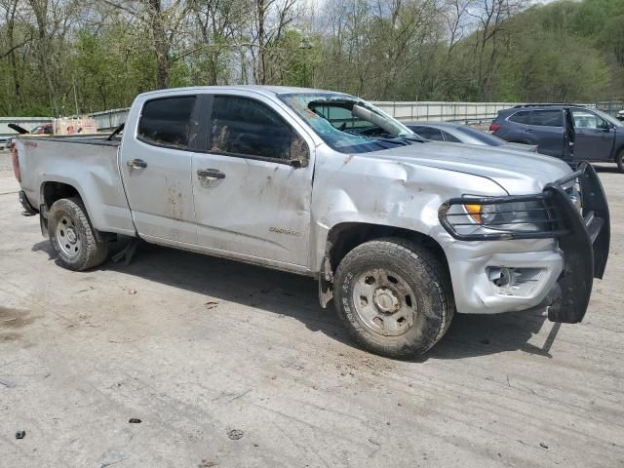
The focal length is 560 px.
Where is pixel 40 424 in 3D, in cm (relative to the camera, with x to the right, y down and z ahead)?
(-151, 106, 312)

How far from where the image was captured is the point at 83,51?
3309 cm

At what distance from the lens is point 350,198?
3840 millimetres

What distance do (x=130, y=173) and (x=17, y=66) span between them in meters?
33.7

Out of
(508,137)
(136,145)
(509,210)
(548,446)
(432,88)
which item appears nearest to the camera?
(548,446)

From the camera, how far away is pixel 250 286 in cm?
545

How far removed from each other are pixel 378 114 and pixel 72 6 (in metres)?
24.0

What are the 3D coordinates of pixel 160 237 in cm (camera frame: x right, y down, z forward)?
(-137, 3, 507)

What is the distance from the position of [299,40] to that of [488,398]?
2145 centimetres

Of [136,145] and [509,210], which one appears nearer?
[509,210]

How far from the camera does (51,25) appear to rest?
30.3 m

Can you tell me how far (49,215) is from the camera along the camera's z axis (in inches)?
238

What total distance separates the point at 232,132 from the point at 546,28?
67.4m

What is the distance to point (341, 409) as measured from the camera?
325 centimetres

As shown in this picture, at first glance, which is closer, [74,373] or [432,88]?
[74,373]

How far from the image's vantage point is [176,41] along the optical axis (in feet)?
62.7

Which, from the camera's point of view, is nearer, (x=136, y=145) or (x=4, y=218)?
(x=136, y=145)

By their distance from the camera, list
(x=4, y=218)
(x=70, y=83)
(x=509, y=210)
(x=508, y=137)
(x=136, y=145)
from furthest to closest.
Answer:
1. (x=70, y=83)
2. (x=508, y=137)
3. (x=4, y=218)
4. (x=136, y=145)
5. (x=509, y=210)

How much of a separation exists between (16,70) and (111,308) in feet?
112

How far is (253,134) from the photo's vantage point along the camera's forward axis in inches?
173

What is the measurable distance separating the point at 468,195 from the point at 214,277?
311 centimetres

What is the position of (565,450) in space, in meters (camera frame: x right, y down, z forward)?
(1.29, 1.10, 2.85)

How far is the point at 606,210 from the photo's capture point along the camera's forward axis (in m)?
4.21
